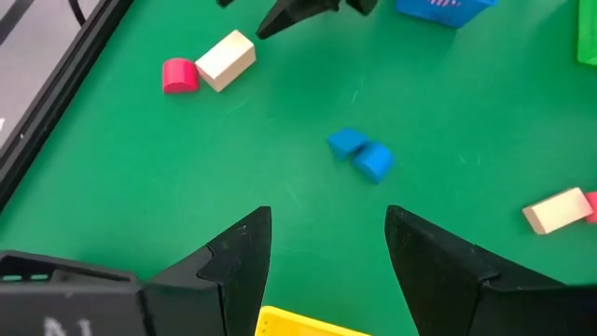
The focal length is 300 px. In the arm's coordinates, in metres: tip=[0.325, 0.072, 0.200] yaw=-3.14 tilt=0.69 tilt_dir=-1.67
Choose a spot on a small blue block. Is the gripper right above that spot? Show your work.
Small blue block: at (374, 159)
Spot straight below the gripper: (296, 256)
Error right in the image ≈ 0.078 m
Error up in the image ≈ 0.095 m
Image right, in the arm's axes = (cos(yaw), sin(yaw)) = (cos(-3.14), sin(-3.14)) = (-1.000, -0.002)
Image up, in the arm's axes = (-sin(yaw), cos(yaw)) = (0.002, -1.000)
Move = error right × image right + error up × image up = 0.078 × (-1.000, -0.002) + 0.095 × (0.002, -1.000) = (-0.078, -0.095) m
Target = tip + move = (0.325, 0.072) + (-0.078, -0.095) = (0.247, -0.023) m
Distance to move = √((-0.078)² + (-0.095)²) = 0.123 m
Lined up (within 0.02 m)? 0.123 ≥ 0.02, so no
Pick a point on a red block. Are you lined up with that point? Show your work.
Red block: at (181, 73)
Spot straight below the gripper: (296, 256)
Error right in the image ≈ -0.126 m
Error up in the image ≈ 0.186 m
Image right, in the arm's axes = (cos(yaw), sin(yaw)) = (cos(-3.14), sin(-3.14)) = (-1.000, -0.002)
Image up, in the arm's axes = (-sin(yaw), cos(yaw)) = (0.002, -1.000)
Move = error right × image right + error up × image up = -0.126 × (-1.000, -0.002) + 0.186 × (0.002, -1.000) = (0.126, -0.186) m
Target = tip + move = (0.325, 0.072) + (0.126, -0.186) = (0.451, -0.114) m
Distance to move = √(0.126² + (-0.186)²) = 0.225 m
Lined up (within 0.02 m)? 0.225 ≥ 0.02, so no
